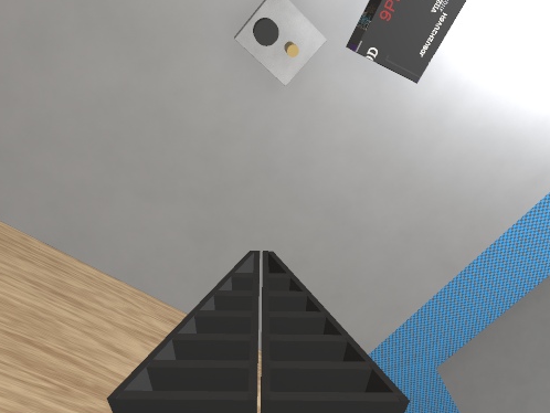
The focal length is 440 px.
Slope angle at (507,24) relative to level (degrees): 0
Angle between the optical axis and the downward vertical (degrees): 28
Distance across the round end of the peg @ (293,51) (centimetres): 1
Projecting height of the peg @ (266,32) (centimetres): 2
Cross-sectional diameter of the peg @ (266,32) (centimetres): 2
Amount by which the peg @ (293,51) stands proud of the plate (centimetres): 2
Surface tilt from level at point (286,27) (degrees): 0
